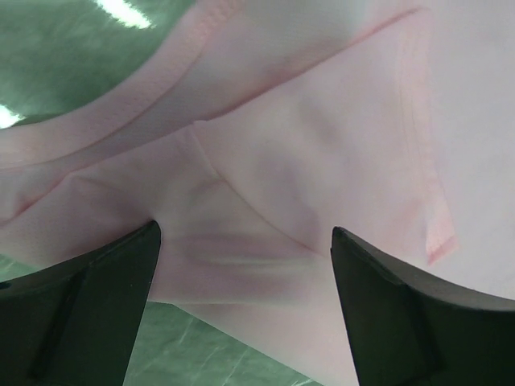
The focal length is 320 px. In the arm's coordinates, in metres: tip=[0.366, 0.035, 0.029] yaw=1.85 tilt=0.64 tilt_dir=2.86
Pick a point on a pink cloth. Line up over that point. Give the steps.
Pink cloth: pixel (260, 136)
Where the gripper would land: (234, 219)
Gap right in the picture ≈ 0.014 m
Gap up in the picture ≈ 0.042 m
Picture right, in the arm's axes = (cos(yaw), sin(yaw)) = (cos(1.85), sin(1.85)) = (-0.276, 0.961)
Picture up, in the arm's axes = (-sin(yaw), cos(yaw)) = (-0.961, -0.276)
Move = gap right * picture right + gap up * picture up = 0.014 * (-0.276, 0.961) + 0.042 * (-0.961, -0.276) = (-0.044, 0.002) m
Target = tip + move = (0.366, 0.035) + (-0.044, 0.002) = (0.322, 0.037) m
Distance to move = sqrt((-0.044)^2 + 0.002^2) = 0.044 m
Lined up to begin with (within 0.02 m)? 0.044 >= 0.02, so no
